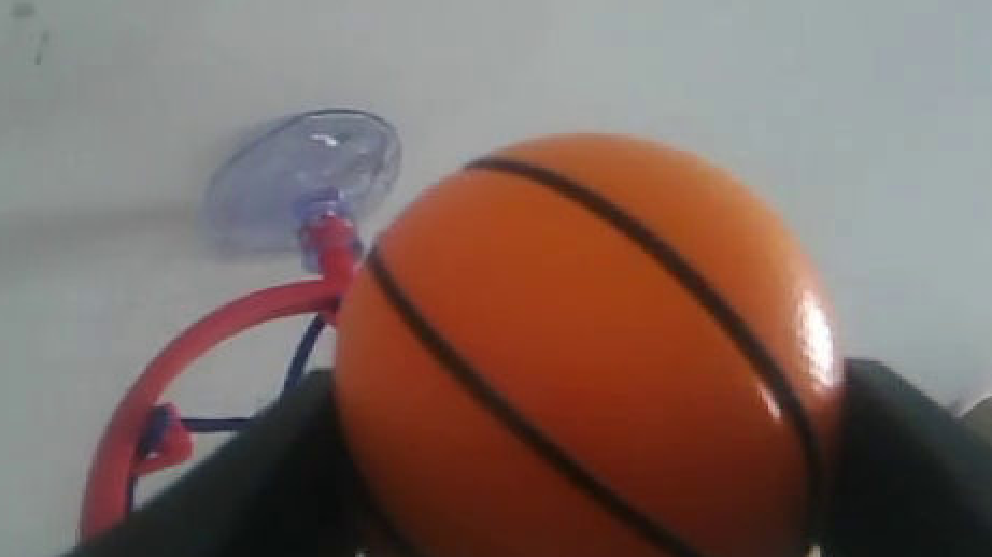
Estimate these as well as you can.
- gripper-frame up/down to the ball at (590, 403): up: 2 cm
- the ball at (590, 403) depth from viewpoint: 10 cm
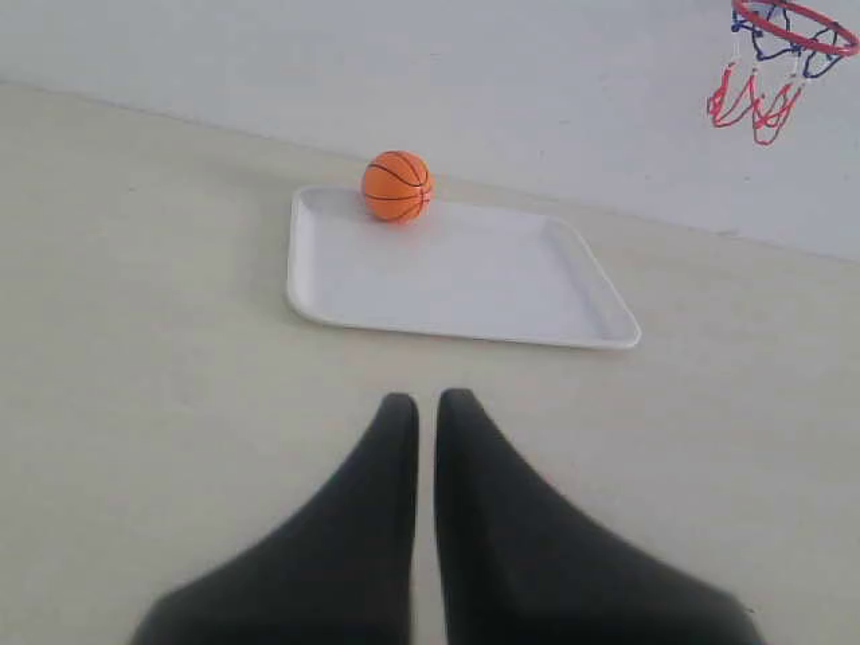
- the tray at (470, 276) depth from viewpoint: 52 cm
